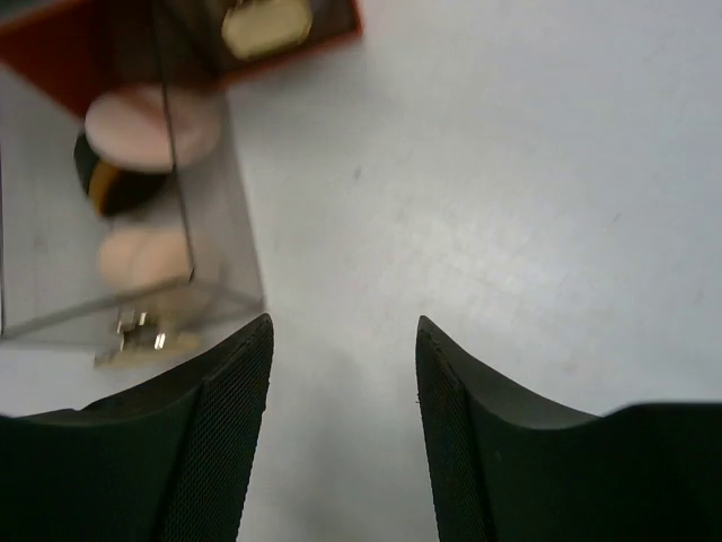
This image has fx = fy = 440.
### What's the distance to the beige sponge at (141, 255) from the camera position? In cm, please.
Roughly 18.5 centimetres from the viewpoint.

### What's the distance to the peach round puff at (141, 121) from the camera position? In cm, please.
Roughly 20.5 centimetres from the viewpoint.

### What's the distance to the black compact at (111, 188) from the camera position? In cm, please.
Roughly 20.9 centimetres from the viewpoint.

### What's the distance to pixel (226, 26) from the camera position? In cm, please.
Roughly 19.3 centimetres from the viewpoint.

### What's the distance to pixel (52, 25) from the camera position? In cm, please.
Roughly 18.1 centimetres from the viewpoint.

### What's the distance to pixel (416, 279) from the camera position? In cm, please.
Roughly 20.2 centimetres from the viewpoint.

